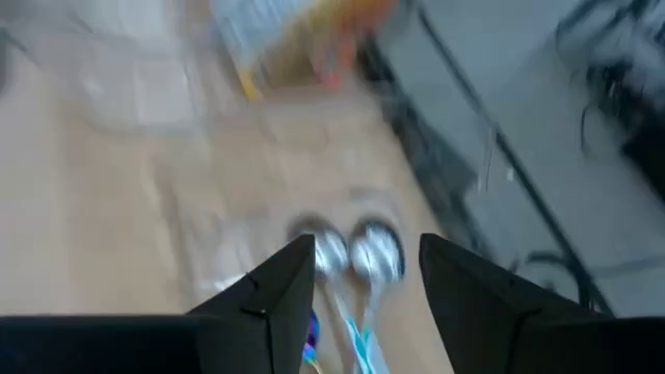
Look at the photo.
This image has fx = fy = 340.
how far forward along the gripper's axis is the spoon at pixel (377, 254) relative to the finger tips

about 0.123m

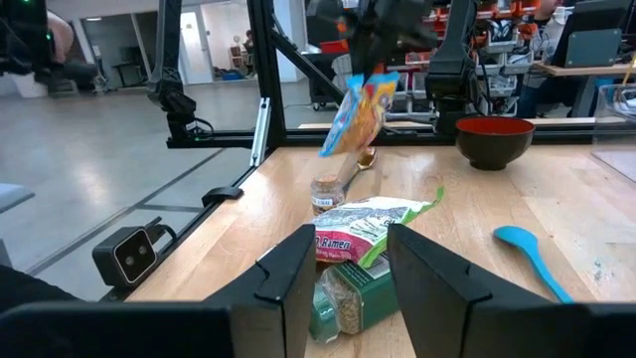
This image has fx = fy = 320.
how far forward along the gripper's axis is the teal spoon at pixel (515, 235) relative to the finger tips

about 0.196m

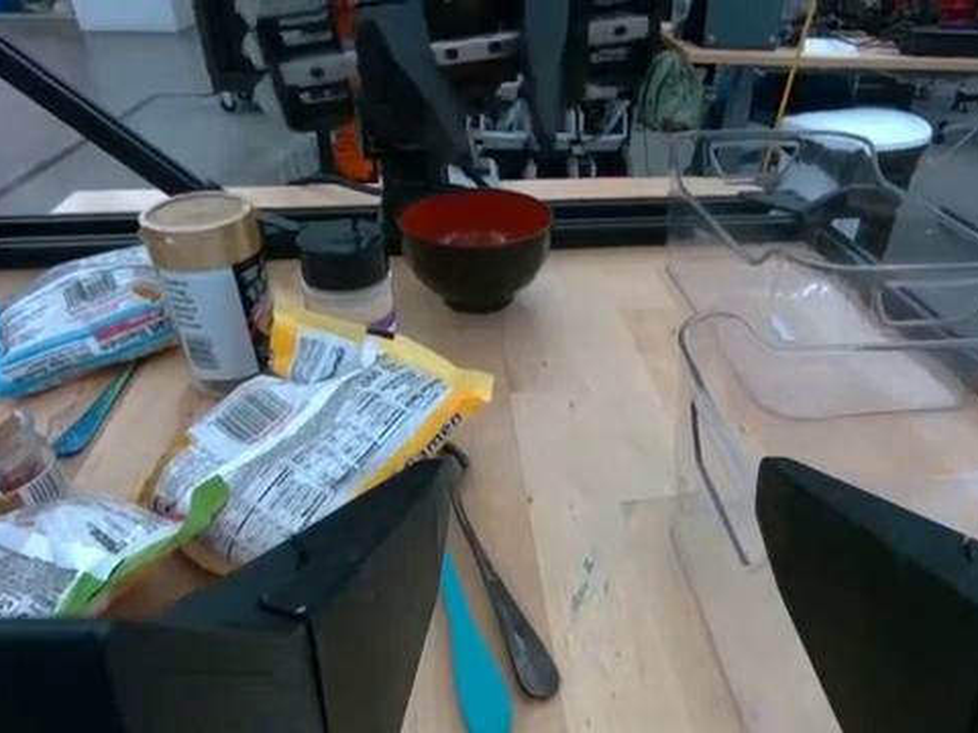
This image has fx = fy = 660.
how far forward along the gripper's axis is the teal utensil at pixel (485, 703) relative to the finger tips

about 0.090m

